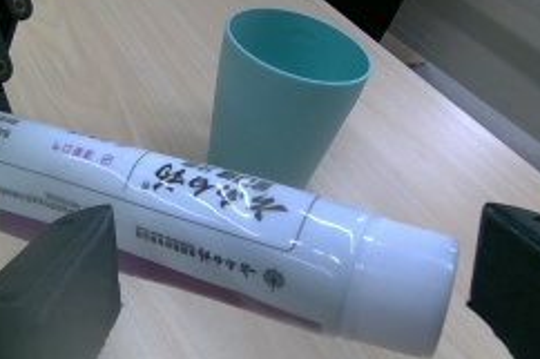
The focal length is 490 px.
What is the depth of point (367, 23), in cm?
141.0
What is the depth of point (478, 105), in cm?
142.4
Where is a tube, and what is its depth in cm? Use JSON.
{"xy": [226, 233], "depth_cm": 11.0}
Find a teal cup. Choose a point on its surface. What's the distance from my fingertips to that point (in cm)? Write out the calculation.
Where the fingertips would meet: at (289, 230), depth ~ 11.2 cm
Teal cup: at (286, 92), depth ~ 25.0 cm
Ahead = object depth - fingertip depth = 25.0 - 11.2 = 13.8 cm
Right of the fingertips ~ 0.9 cm
Down from the fingertips ~ -6.3 cm
Total distance = sqrt(ahead**2 + right**2 + down**2) = sqrt(13.8**2 + 0.9**2 + (-6.3)**2) = 15.2 cm
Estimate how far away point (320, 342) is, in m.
0.255
